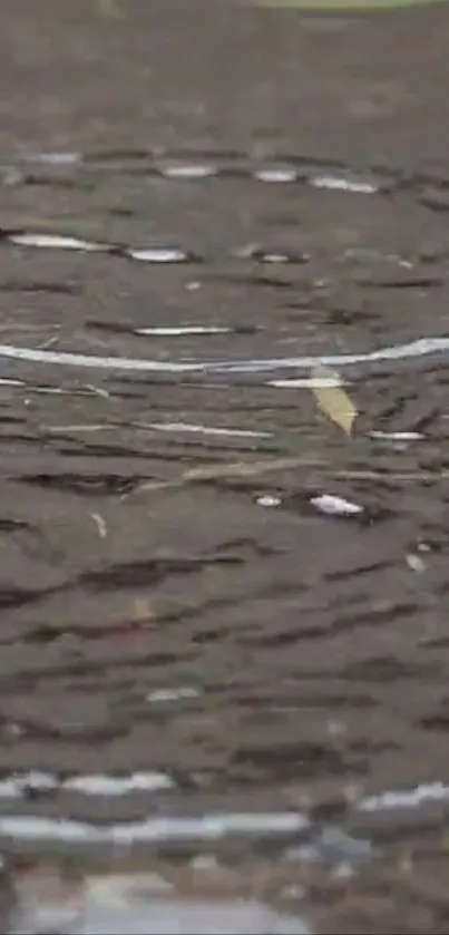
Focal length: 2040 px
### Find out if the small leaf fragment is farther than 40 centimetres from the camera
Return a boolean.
true

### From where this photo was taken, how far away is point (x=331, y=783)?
approximately 71.0 centimetres

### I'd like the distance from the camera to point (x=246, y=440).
approximately 80.0 centimetres

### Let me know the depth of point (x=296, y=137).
approximately 95.5 centimetres

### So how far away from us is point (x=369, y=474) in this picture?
approximately 78.7 centimetres

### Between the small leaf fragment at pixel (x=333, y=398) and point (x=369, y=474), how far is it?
approximately 4.7 centimetres

